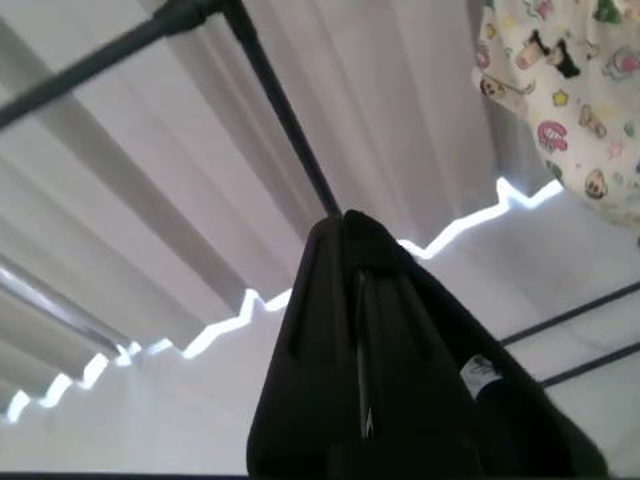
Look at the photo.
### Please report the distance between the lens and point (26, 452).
162 centimetres, roughly.

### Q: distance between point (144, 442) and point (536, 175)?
About 158 centimetres apart.

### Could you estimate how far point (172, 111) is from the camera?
Approximately 101 centimetres.

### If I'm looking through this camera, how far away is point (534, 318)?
The camera is 125 centimetres from point (534, 318).

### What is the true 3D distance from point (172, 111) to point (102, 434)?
I get 124 centimetres.

